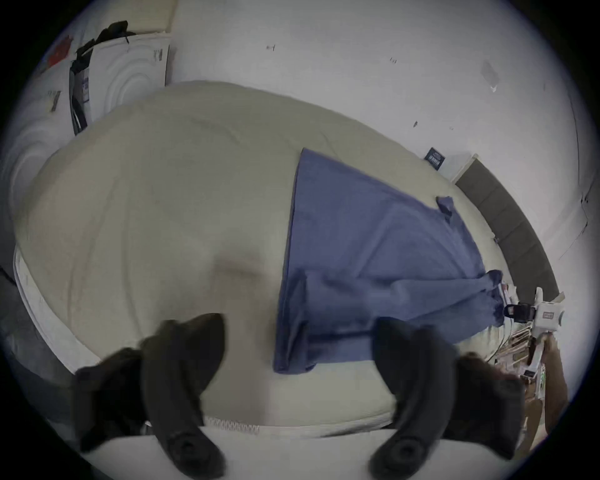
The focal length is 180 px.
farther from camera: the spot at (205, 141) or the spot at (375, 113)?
The spot at (375, 113).

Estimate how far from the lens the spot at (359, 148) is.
49.2 cm.

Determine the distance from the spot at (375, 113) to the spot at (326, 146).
79.5 cm.

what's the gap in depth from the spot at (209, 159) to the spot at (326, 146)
16.3 cm.

